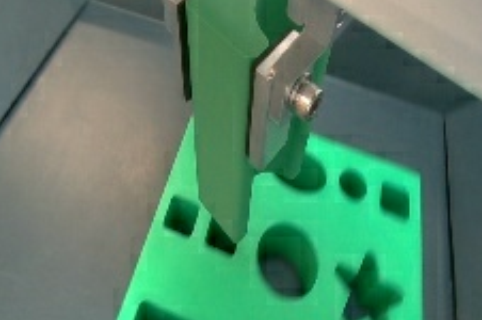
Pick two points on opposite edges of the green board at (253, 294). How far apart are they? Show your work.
Actual span ≈ 23.6 cm
Opposite edges: (132, 282), (420, 311)
Apparent span = √((420 − 132)² + (311 − 282)²) = 289 px
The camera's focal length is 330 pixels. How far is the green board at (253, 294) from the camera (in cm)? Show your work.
Depth = focal length × actual span ÷ apparent span = 330 × 23.6 ÷ 289 = 26.9 cm
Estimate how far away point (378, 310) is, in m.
0.296
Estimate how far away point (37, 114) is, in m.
0.406
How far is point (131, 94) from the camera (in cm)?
42.4
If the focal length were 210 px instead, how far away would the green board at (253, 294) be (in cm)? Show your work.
Depth = focal length × actual span ÷ apparent span = 210 × 23.6 ÷ 289 = 17.1 cm
